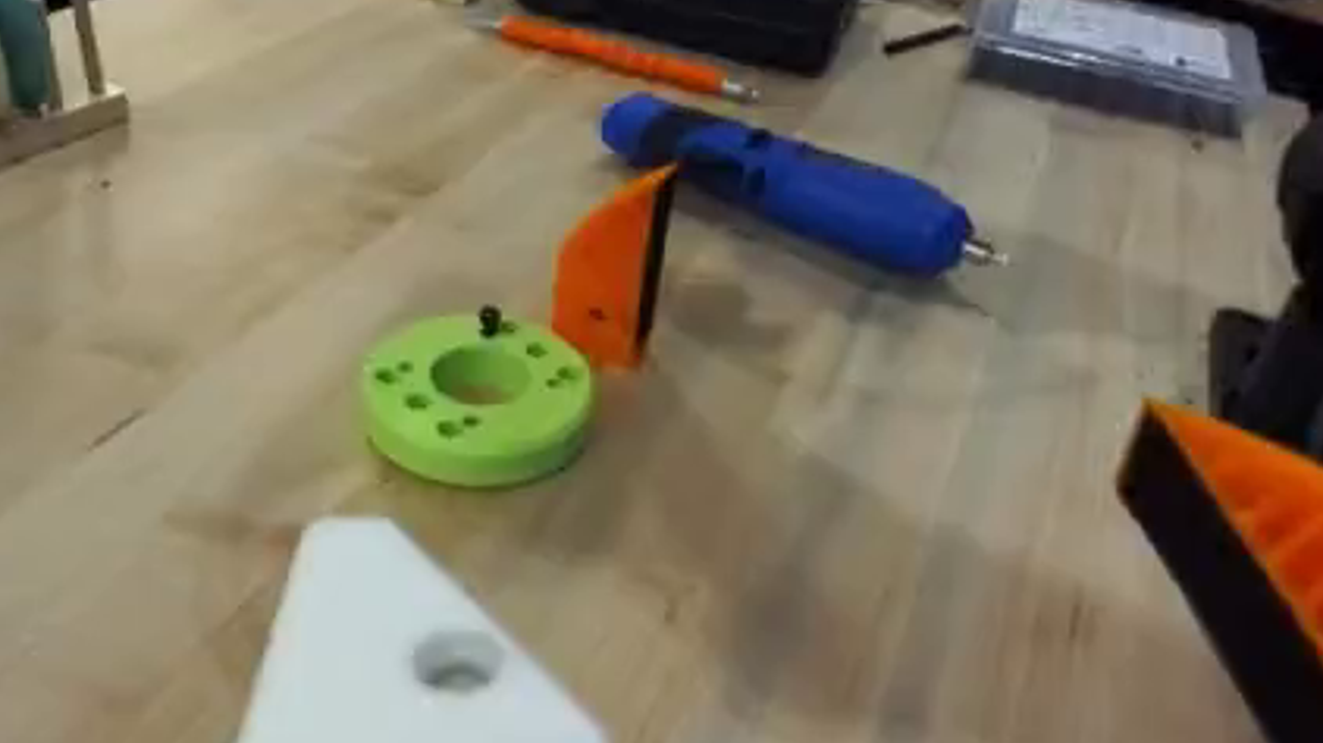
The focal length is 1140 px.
1. Give me the width of the blue screwdriver at (860,208), please. Measure in centimeters.
4.3
2. Work out how long the blue screwdriver at (860,208) is. Measure in centimeters.
22.2
